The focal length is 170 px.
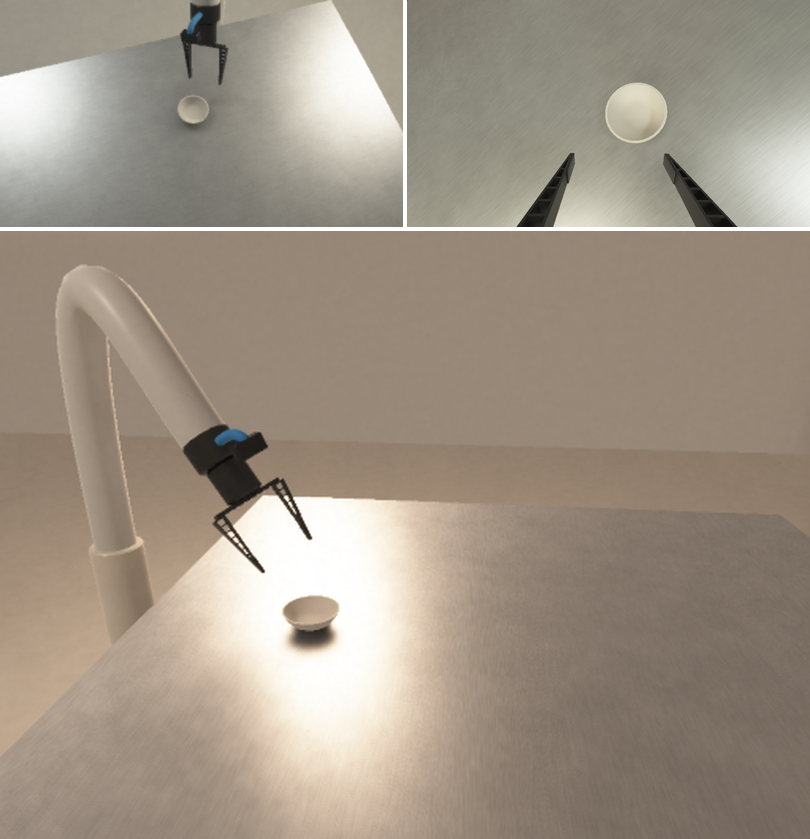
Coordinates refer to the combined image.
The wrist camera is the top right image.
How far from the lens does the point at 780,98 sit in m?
0.20

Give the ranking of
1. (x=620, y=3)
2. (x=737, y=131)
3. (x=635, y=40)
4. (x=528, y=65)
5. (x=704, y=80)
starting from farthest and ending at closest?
(x=528, y=65), (x=620, y=3), (x=635, y=40), (x=704, y=80), (x=737, y=131)

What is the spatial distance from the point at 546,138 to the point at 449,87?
12.54 inches

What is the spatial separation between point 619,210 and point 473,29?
53.6cm

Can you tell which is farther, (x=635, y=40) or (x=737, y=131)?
(x=635, y=40)

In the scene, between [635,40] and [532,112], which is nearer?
[635,40]

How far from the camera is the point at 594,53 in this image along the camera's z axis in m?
0.30

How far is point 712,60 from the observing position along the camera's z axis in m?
0.23

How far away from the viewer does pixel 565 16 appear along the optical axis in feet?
1.11

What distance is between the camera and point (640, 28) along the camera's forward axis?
28.0cm

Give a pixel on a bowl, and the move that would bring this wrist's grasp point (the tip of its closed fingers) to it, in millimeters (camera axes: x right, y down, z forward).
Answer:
(636,112), offset (31, -44, 88)

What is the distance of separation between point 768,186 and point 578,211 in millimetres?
233

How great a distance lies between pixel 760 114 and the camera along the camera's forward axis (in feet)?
0.66

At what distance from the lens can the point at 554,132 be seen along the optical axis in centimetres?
28.5

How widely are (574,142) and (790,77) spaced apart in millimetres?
295

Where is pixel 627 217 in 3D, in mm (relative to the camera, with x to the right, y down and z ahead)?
(24, 137, 221)

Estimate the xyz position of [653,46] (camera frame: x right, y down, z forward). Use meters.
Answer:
(0.070, -0.106, 0.265)

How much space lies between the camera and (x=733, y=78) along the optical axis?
22.0 centimetres
